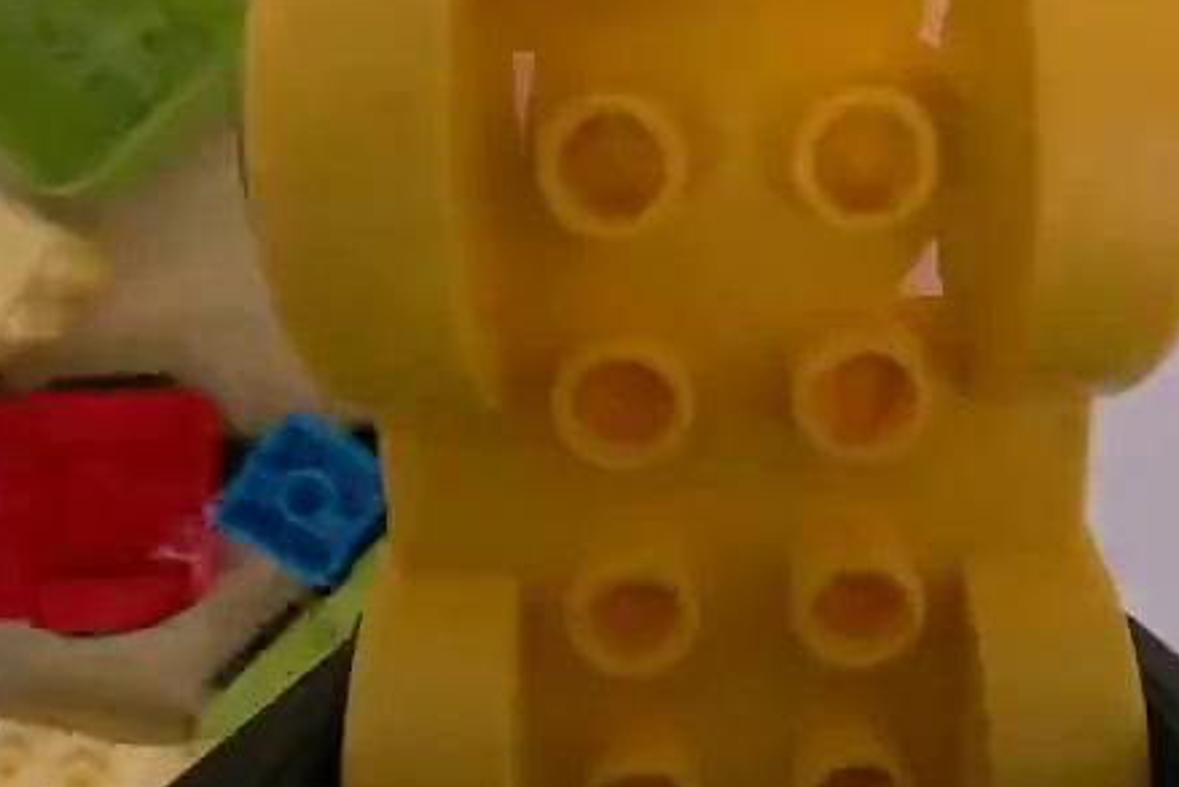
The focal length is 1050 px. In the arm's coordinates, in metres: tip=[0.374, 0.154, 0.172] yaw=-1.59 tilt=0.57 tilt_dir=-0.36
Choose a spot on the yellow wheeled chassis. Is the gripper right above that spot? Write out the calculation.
Yellow wheeled chassis: at (734, 259)
Spot straight below the gripper: (745, 675)
Offset right in the picture ≈ -0.006 m
Offset up in the picture ≈ 0.035 m
Picture right, in the arm's axes = (cos(yaw), sin(yaw)) = (cos(-1.59), sin(-1.59)) = (-0.019, -1.000)
Picture up, in the arm's axes = (-sin(yaw), cos(yaw)) = (1.000, -0.019)
Move = offset right × picture right + offset up × picture up = -0.006 × (-0.019, -1.000) + 0.035 × (1.000, -0.019) = (0.035, 0.005) m
New position = tip + move = (0.374, 0.154) + (0.035, 0.005) = (0.409, 0.159) m
Length of the move = √(0.035² + 0.005²) = 0.035 m
Lined up (within 0.02 m)? 0.035 ≥ 0.02, so no
